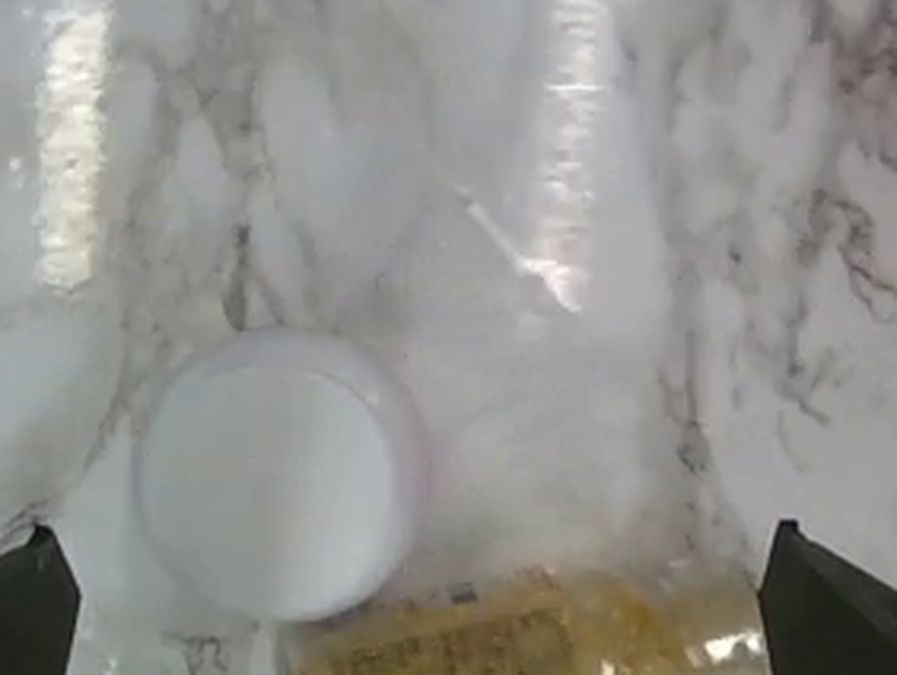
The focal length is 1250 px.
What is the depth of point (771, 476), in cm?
28.2
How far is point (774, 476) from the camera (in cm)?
28.2
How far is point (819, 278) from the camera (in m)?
0.280
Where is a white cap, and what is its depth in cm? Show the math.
Position in the image: (281, 453)
Endpoints: (279, 332), (279, 619)
Apparent size = 619 - 332 = 287 px
True size ~ 4.4 cm
Distance from the camera = focal length * true size / apparent size = 1250 * 4.4 / 287 = 19.2 cm
